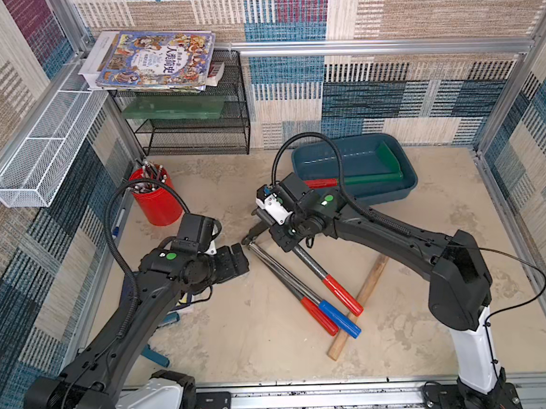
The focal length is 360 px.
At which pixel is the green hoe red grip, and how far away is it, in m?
(391, 172), 1.145 m
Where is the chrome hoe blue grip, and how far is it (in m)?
(344, 322), 0.818 m
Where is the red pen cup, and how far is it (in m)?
(151, 198), 0.938 m
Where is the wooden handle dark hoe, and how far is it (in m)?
(373, 279), 0.922 m
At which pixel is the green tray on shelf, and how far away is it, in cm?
(145, 107), 100.5 cm
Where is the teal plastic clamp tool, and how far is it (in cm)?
(170, 317), 86.9 cm
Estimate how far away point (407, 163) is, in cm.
110.4
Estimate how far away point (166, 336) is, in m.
0.86
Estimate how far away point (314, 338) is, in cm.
84.5
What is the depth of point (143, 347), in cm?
49.3
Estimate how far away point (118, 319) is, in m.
0.48
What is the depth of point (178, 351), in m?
0.83
